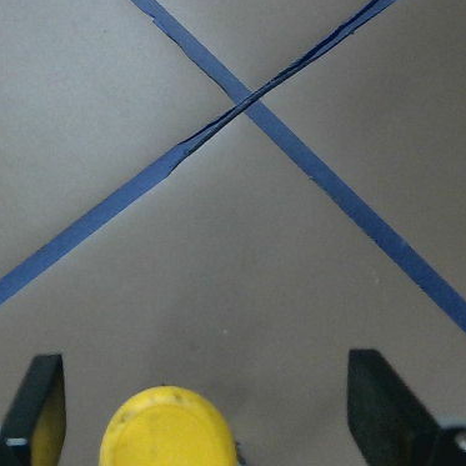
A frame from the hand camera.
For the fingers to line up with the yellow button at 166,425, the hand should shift 10 mm to the left.
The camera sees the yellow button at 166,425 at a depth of 161 mm.
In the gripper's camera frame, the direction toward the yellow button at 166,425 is down.
